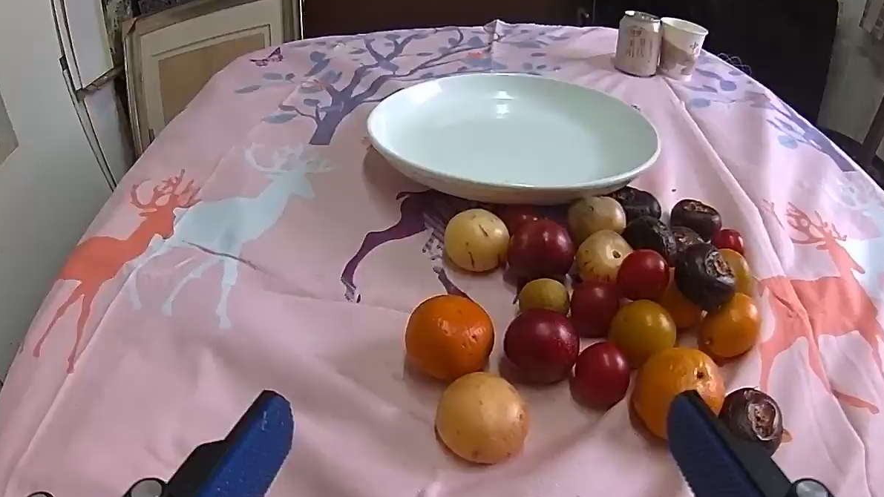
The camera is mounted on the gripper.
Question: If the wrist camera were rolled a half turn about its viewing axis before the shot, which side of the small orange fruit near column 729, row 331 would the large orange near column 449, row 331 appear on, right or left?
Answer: right

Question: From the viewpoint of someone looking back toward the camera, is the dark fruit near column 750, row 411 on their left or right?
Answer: left

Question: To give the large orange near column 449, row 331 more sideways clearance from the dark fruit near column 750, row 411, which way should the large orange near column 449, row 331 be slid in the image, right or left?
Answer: left

